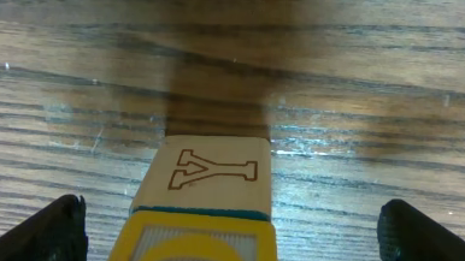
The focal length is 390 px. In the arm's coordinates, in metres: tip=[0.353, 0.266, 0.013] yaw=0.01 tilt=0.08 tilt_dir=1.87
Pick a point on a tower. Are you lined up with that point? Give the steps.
Tower: at (204, 221)
Where the gripper would land: (245, 174)
Gap right in the image ~ -0.007 m
Gap up in the image ~ 0.011 m (measured parallel to the ground, though from here the point appears below the landing spot)
Image right, in the arm's axes = (cos(yaw), sin(yaw)) = (cos(0.01), sin(0.01)) = (1.000, 0.010)
Image up, in the arm's axes = (-sin(yaw), cos(yaw)) = (-0.010, 1.000)
Move = gap right * image right + gap up * image up = -0.007 * (1.000, 0.010) + 0.011 * (-0.010, 1.000) = (-0.007, 0.011) m
Target = tip + move = (0.353, 0.266) + (-0.007, 0.011) = (0.346, 0.277) m
Distance to move = sqrt((-0.007)**2 + 0.011**2) = 0.013 m
Lined up (within 0.02 m)? 0.013 < 0.02, so yes
